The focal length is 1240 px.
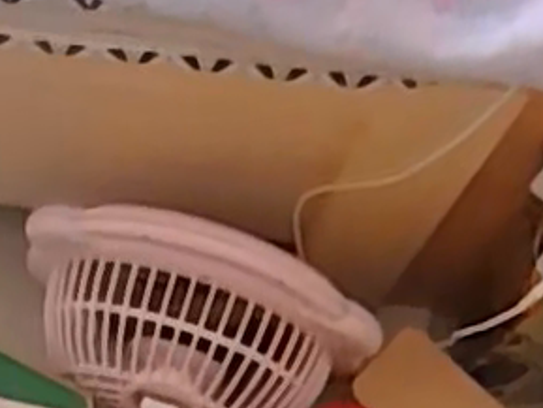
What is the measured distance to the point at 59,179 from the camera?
34.51 inches

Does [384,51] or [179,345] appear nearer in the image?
[384,51]

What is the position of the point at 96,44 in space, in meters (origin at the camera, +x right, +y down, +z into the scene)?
(-0.097, -0.089, 0.685)

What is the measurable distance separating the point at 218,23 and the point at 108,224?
20.3 centimetres

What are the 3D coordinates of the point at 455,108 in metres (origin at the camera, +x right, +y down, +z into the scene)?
(0.107, -0.056, 0.733)

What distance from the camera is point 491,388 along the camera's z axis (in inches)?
36.86

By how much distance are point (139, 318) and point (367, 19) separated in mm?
287

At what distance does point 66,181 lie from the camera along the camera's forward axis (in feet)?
2.88

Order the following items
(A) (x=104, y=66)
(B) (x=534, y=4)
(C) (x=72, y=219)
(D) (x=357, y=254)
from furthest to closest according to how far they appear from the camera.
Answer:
(D) (x=357, y=254)
(C) (x=72, y=219)
(A) (x=104, y=66)
(B) (x=534, y=4)

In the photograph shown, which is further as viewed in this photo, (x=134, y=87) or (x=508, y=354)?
(x=508, y=354)

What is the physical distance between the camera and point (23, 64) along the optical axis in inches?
28.16

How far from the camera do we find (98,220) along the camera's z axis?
797 mm

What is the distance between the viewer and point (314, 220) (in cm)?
93.0

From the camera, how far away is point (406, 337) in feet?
3.10

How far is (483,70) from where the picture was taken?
2.108 ft

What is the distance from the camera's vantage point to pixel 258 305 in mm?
814

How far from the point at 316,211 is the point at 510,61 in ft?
0.98

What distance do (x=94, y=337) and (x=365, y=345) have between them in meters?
0.18

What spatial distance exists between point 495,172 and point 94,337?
11.58 inches

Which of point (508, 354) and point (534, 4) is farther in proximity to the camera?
point (508, 354)

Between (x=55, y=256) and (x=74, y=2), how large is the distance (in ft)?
0.91

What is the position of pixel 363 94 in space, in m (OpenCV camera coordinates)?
(0.053, -0.063, 0.725)

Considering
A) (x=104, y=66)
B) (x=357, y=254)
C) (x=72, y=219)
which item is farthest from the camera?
(x=357, y=254)
